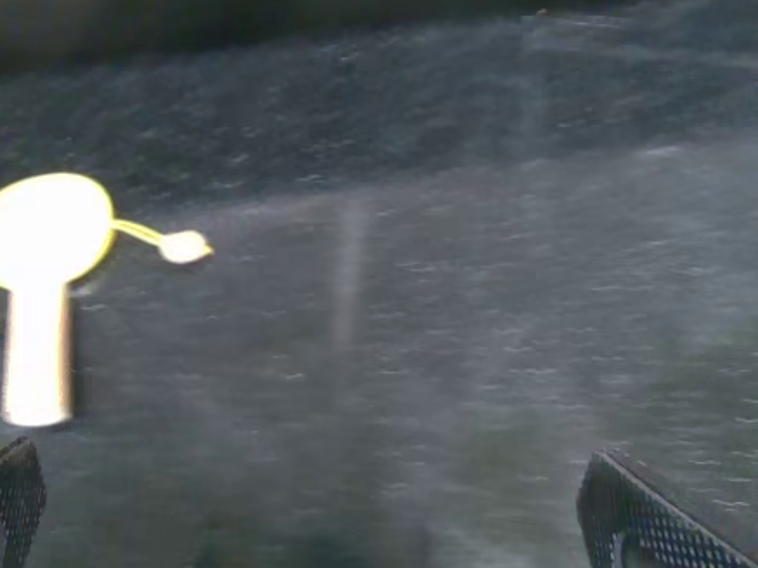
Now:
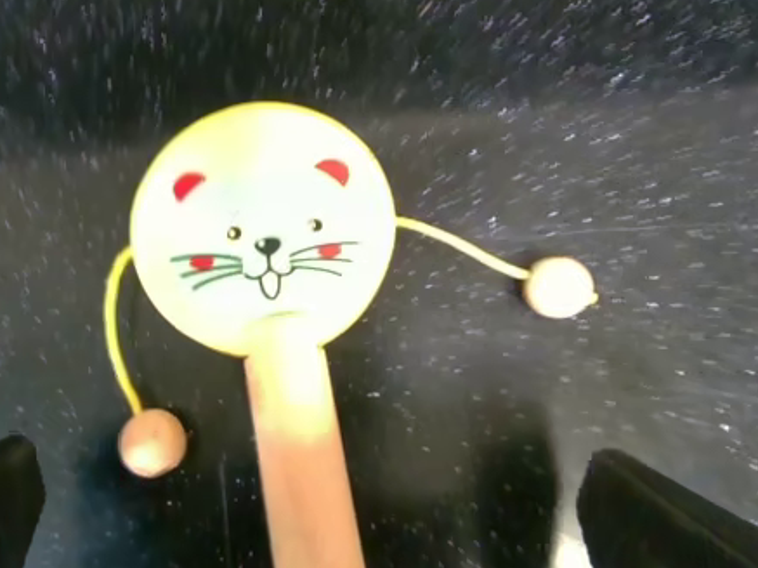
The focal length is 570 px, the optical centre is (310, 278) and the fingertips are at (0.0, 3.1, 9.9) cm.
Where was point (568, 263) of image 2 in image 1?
[191, 234]
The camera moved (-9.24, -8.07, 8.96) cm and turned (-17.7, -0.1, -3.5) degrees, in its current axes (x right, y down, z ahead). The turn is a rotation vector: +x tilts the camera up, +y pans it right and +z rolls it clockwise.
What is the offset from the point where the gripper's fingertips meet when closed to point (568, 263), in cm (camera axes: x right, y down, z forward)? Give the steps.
Same point in image 1: (191, 234)
Lens distortion: small
With the camera's turn undone = (191, 234) rotated by (17.7, 0.1, 3.5) degrees = (192, 38)
Parallax in x = 192 - 568 = -376 px
Pixels from centre = 192 - 310 = -118 px
Depth = (focal length · move right - pixels from centre · move ahead) / parallax = (570 · (-9.24) - (-118) · 8.96) / (-376) = (-5266.8 - (-1057.28)) / (-376) = -4209.52 / (-376) = 11.2 cm
Right of the camera = (x - centre x) · depth / focal length = (568 - 310) · 11.2 / 570 = 5.1 cm
Down from the camera = (y - centre y) · depth / focal length = (263 - 278) · 11.2 / 570 = -0.3 cm
From the fingertips = (right, down, depth) - fingertips = (5.1, -0.3, 11.2) - (0.0, 3.1, 9.9) = (5.1, -3.4, 1.3) cm
Would closing now pinch that exact spot? no
